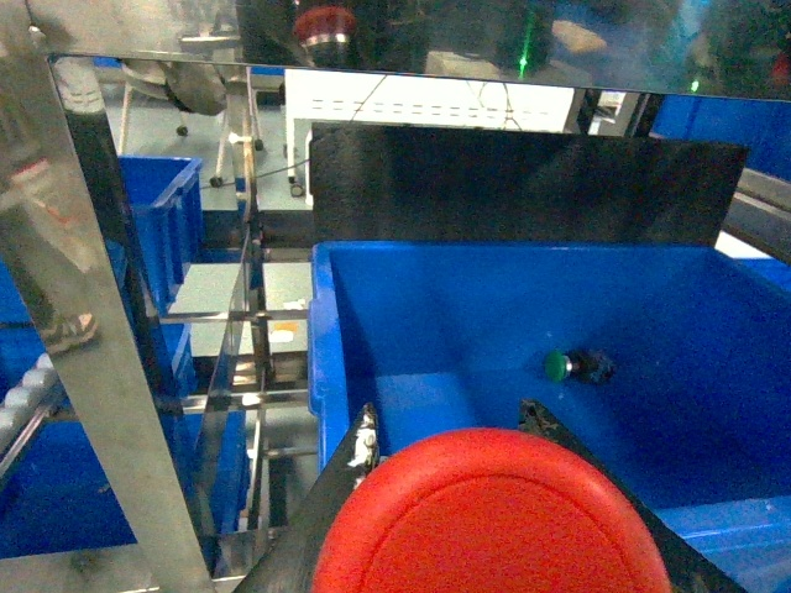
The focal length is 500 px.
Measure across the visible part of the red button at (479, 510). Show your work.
True span ~ 3.9 cm
Endpoints: (340, 510), (635, 510)
Span in the image = 635 - 340 = 295 px
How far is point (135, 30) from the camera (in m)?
0.149
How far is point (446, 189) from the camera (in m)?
0.509
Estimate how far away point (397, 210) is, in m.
0.511
